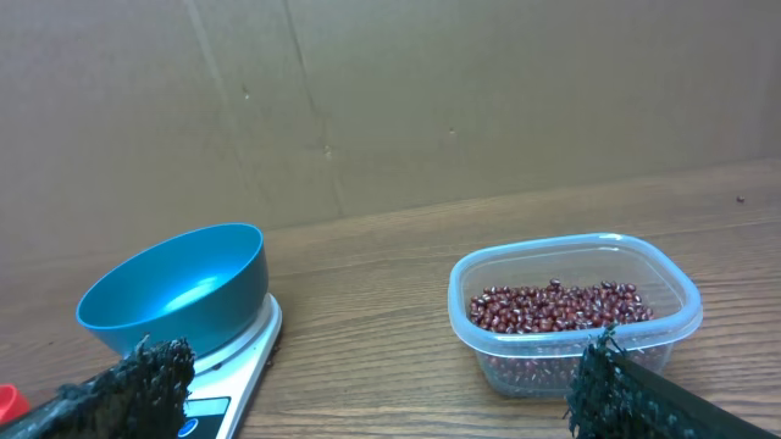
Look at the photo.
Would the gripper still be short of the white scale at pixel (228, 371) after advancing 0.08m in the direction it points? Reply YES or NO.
YES.
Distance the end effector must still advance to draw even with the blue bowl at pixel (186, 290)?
~29.4cm.
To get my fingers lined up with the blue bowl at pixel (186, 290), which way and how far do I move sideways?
Left 22.7cm.
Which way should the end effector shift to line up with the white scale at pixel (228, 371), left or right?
Left.
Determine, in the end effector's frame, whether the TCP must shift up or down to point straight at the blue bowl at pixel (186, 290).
Down.
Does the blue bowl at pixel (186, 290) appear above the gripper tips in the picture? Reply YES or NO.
YES.
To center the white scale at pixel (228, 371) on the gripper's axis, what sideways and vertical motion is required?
Left 14.1cm and down 19.6cm.
